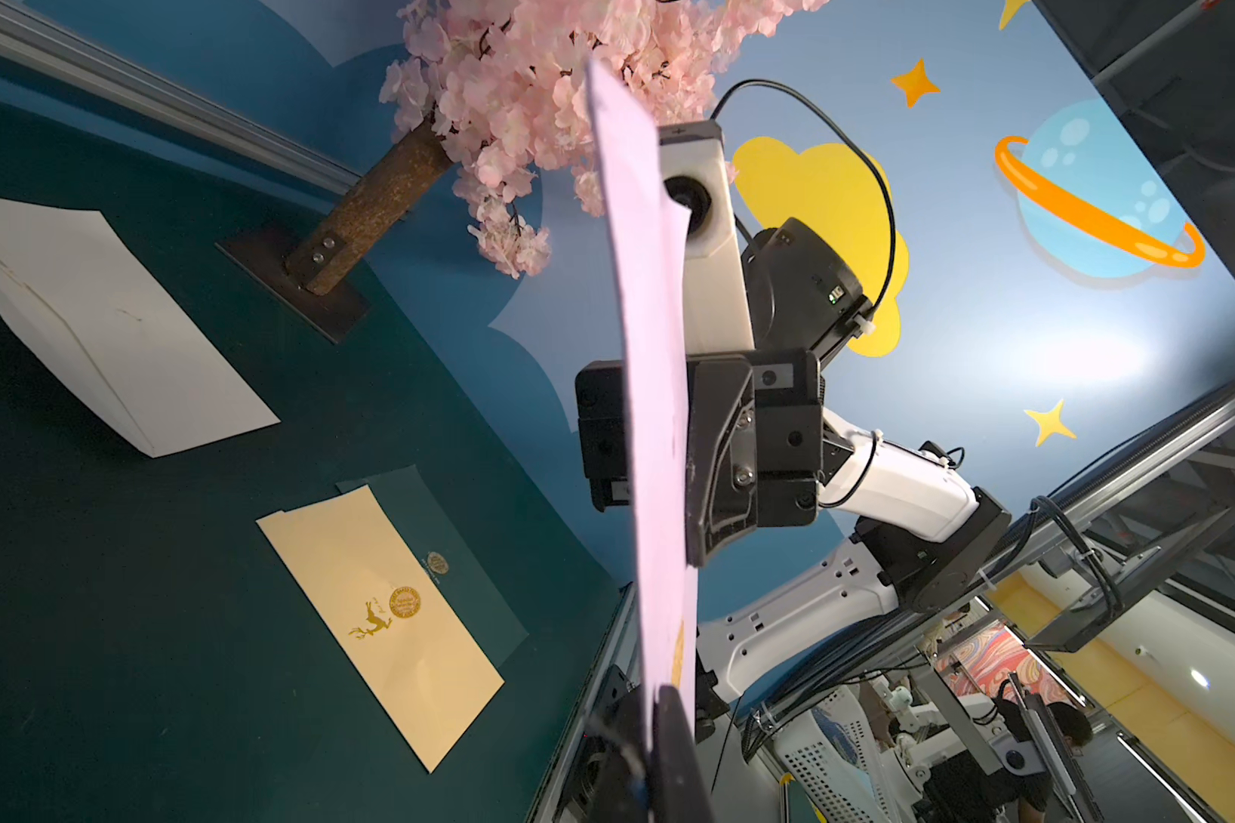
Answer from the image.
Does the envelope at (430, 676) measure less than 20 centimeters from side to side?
yes
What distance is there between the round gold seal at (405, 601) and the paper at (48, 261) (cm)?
approx. 34.5 centimeters
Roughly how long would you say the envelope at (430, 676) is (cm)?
approx. 21.4 centimeters
